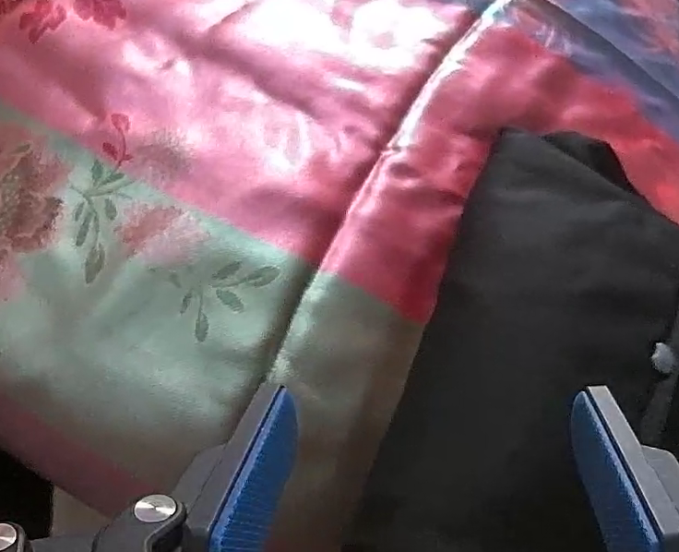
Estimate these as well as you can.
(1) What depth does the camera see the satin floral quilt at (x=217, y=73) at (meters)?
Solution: 0.279 m
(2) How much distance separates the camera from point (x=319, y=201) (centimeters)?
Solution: 26.1 cm
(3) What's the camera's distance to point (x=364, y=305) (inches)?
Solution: 9.6 in
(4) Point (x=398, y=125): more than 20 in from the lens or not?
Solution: No
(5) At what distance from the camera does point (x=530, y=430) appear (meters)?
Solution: 0.195 m
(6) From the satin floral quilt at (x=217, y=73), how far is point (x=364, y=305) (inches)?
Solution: 5.6 in
